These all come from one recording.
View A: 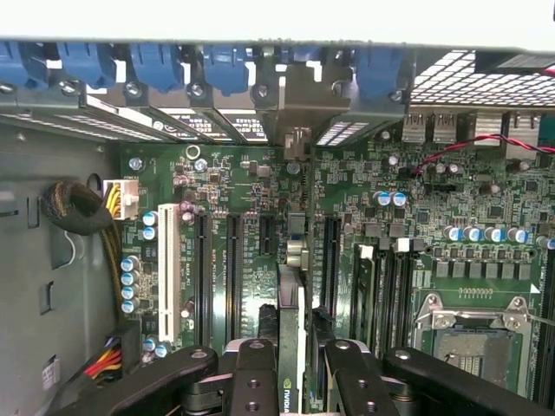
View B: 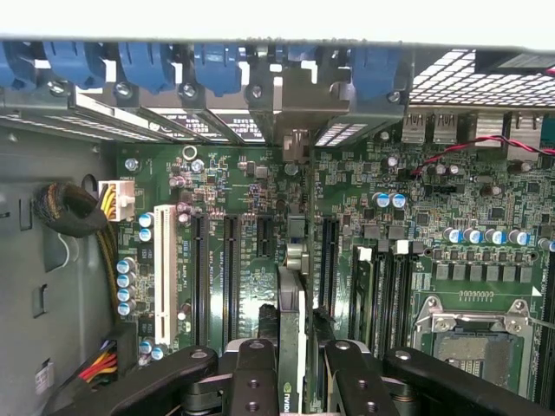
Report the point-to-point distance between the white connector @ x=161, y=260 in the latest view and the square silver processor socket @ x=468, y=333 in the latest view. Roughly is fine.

20 centimetres

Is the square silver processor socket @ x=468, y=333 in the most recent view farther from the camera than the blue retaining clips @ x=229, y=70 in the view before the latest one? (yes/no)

yes

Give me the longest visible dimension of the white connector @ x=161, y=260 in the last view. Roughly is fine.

9 centimetres

